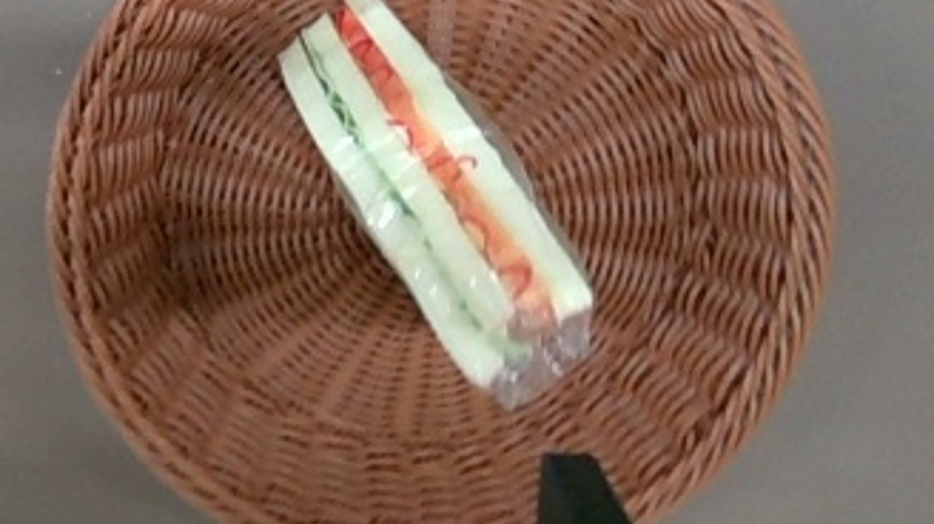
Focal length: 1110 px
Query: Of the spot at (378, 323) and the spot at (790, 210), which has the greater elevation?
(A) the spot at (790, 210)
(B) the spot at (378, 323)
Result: A
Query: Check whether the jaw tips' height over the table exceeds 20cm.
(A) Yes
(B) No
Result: A
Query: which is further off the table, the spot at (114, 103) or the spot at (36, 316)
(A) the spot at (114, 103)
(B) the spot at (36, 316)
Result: A
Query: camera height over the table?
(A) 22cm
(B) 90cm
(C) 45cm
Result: C
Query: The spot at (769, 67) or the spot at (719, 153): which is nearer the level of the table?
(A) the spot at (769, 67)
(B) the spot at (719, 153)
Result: B
